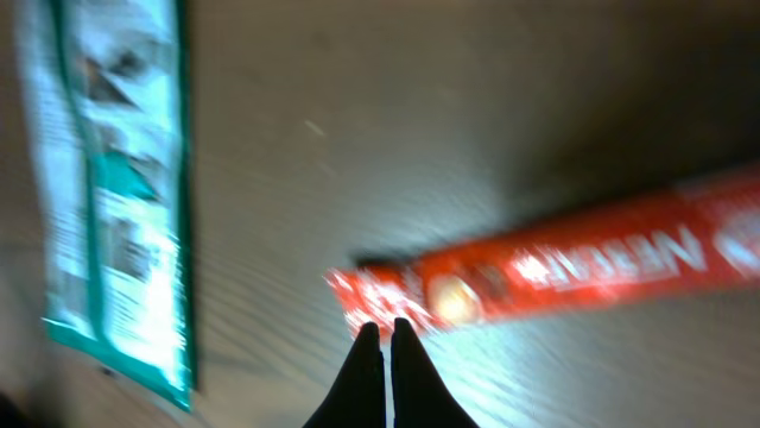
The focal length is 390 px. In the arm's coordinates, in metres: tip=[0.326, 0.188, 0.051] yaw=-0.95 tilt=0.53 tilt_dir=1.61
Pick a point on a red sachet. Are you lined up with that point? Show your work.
Red sachet: pixel (663, 244)
Where the gripper would land: (439, 288)
Gap right in the image ≈ 0.065 m
Gap up in the image ≈ 0.024 m
Image right, in the arm's axes = (cos(yaw), sin(yaw)) = (cos(-0.95), sin(-0.95)) = (0.582, -0.813)
Image up, in the arm's axes = (-sin(yaw), cos(yaw)) = (0.813, 0.582)
Move = gap right × image right + gap up × image up = 0.065 × (0.582, -0.813) + 0.024 × (0.813, 0.582) = (0.057, -0.039) m
Goal = tip + move = (0.326, 0.188) + (0.057, -0.039) = (0.383, 0.149) m
Distance to move = √(0.057² + (-0.039)²) = 0.069 m
Lined up (within 0.02 m)? 0.069 ≥ 0.02, so no
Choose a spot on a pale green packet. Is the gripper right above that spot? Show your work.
Pale green packet: pixel (101, 49)
Where the gripper would land: (439, 288)
Gap right in the image ≈ -0.177 m
Gap up in the image ≈ 0.100 m
Image right, in the arm's axes = (cos(yaw), sin(yaw)) = (cos(-0.95), sin(-0.95)) = (0.582, -0.813)
Image up, in the arm's axes = (-sin(yaw), cos(yaw)) = (0.813, 0.582)
Move = gap right × image right + gap up × image up = -0.177 × (0.582, -0.813) + 0.100 × (0.813, 0.582) = (-0.022, 0.202) m
Goal = tip + move = (0.326, 0.188) + (-0.022, 0.202) = (0.304, 0.390) m
Distance to move = √((-0.022)² + 0.202²) = 0.203 m
Lined up (within 0.02 m)? 0.203 ≥ 0.02, so no
